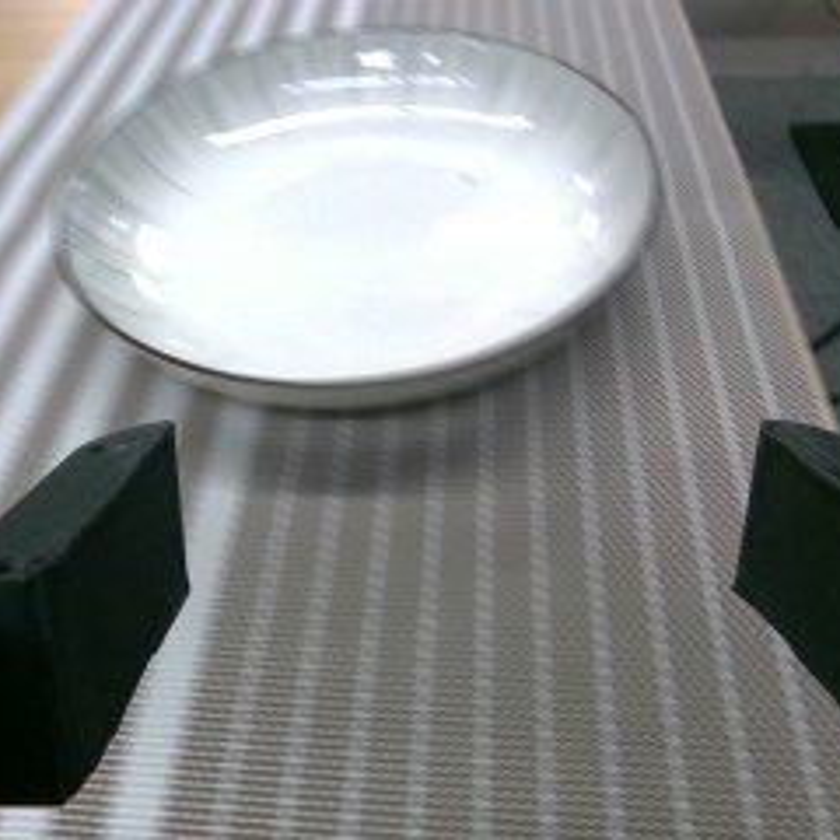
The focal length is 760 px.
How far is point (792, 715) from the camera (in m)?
0.155
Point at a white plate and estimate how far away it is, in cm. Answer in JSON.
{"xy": [355, 218], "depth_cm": 26.1}
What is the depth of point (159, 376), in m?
0.227
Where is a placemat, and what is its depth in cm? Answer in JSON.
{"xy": [467, 656], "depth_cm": 16.7}
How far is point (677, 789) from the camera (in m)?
0.148
